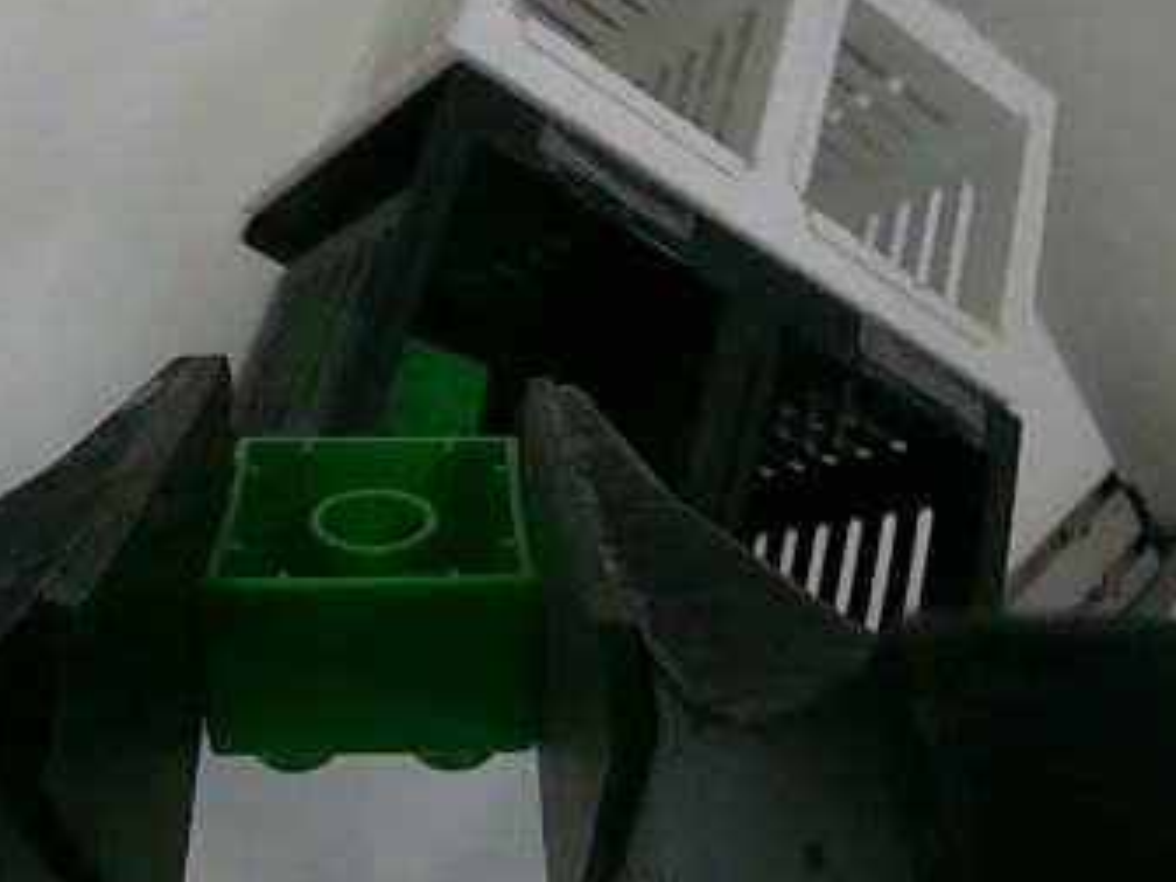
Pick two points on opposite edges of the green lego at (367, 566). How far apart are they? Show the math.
True span ≈ 3.3 cm
Endpoints: (365, 437), (372, 752)
Span in the image = √((372 − 365)² + (752 − 437)²) = 315 px
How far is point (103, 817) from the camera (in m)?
0.090
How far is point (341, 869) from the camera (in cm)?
37.7
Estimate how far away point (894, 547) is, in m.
0.372
